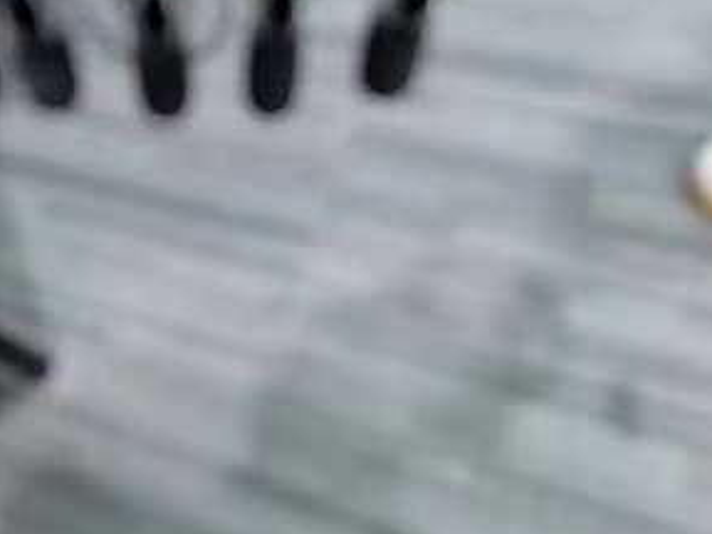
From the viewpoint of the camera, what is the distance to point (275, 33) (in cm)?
17.3

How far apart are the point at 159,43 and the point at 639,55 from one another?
0.631 meters

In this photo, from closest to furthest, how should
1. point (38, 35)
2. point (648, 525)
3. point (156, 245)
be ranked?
point (38, 35), point (648, 525), point (156, 245)

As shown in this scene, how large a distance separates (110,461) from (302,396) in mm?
162

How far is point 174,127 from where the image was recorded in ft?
2.359

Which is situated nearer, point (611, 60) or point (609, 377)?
point (609, 377)

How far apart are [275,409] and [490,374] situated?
16.5cm

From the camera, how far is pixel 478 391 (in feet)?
2.000

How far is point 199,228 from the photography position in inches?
26.62

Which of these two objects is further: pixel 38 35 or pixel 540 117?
pixel 540 117

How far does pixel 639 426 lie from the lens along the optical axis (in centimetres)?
59.4

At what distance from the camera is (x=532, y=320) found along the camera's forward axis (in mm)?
628

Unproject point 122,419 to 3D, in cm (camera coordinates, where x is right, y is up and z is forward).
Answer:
(-18.9, -12.4, 61.4)

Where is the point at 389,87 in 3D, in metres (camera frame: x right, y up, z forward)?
(0.008, 0.043, 0.189)

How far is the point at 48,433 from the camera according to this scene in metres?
0.613

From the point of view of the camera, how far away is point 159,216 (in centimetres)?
68.3

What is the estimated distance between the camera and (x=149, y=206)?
689 mm

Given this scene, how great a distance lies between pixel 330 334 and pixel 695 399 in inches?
10.31

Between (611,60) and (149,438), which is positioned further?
(611,60)

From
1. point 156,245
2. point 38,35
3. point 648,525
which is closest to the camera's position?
point 38,35

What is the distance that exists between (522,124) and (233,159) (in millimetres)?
253

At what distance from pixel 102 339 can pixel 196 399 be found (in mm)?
100

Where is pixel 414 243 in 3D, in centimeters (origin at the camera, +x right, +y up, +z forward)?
(4.7, 2.0, 65.9)
